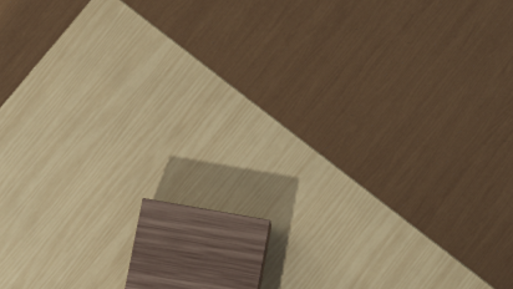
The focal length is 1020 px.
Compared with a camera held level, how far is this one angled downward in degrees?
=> Approx. 79 deg
